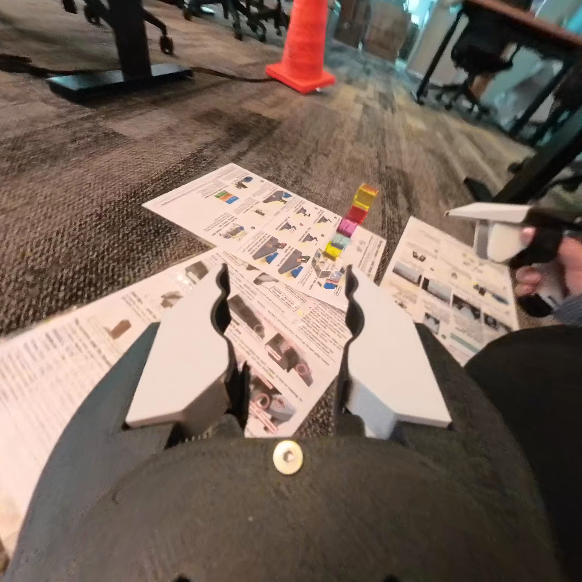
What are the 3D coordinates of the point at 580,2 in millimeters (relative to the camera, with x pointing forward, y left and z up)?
(3934, -4657, 4647)

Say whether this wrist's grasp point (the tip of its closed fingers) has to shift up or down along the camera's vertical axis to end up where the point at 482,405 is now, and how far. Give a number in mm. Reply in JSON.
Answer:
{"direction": "down", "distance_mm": 45}

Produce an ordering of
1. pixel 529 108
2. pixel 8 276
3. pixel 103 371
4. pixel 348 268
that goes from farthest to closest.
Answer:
pixel 529 108 → pixel 8 276 → pixel 103 371 → pixel 348 268

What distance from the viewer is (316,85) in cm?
133.2

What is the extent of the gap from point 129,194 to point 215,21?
297.3cm

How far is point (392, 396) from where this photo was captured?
0.217 feet

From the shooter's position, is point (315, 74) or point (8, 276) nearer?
point (8, 276)

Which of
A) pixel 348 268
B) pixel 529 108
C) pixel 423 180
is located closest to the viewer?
pixel 348 268

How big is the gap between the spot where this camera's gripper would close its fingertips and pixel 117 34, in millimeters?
1011

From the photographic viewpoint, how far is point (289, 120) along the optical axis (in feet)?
3.170

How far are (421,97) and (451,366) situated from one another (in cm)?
351.3

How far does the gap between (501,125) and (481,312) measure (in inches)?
139.27

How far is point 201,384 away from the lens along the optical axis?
0.224 feet

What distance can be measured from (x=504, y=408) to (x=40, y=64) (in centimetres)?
129.7

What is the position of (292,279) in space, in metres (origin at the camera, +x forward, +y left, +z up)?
(0.418, -0.002, 0.019)

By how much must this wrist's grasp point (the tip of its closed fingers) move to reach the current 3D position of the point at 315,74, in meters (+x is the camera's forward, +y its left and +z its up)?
(1.184, -0.133, 1.168)

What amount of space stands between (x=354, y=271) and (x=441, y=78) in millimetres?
6779

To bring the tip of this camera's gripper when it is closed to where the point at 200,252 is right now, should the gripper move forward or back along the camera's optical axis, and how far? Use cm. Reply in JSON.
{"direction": "forward", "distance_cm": 25.2}

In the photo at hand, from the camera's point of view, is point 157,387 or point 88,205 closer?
point 157,387

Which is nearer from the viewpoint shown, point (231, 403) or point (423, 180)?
point (231, 403)

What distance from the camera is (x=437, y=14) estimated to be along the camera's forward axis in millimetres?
4345

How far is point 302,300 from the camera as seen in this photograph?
1.289 ft

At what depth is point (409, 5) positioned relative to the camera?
4.452m

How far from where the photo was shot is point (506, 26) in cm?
185.1

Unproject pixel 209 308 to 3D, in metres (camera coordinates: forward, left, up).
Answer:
(0.097, 0.032, -0.007)

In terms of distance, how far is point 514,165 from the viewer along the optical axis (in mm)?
1382
